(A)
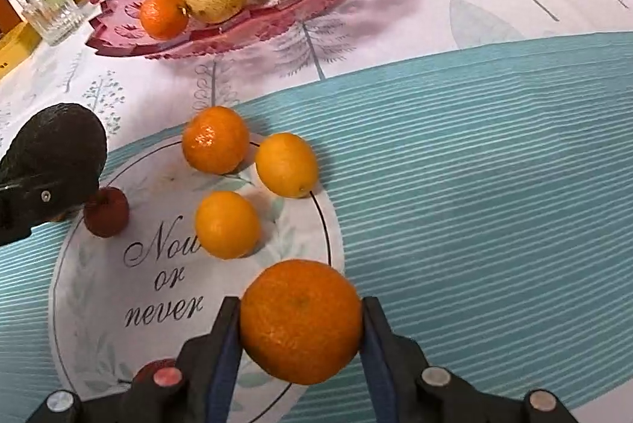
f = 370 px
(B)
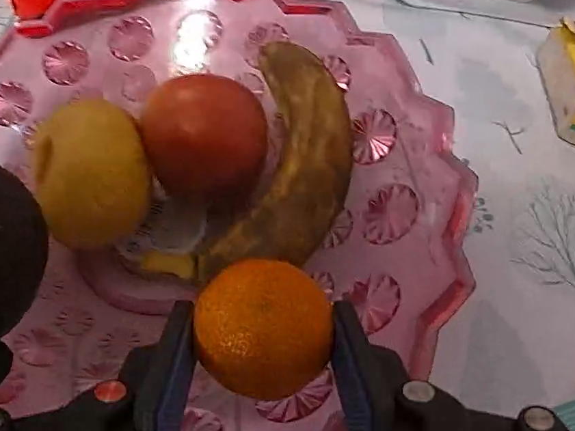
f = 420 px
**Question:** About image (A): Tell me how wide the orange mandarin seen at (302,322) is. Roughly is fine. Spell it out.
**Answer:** four centimetres

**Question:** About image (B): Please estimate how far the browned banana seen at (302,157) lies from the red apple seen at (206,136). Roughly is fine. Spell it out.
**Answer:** four centimetres

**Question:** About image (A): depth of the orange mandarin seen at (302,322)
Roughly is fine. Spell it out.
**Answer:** ten centimetres

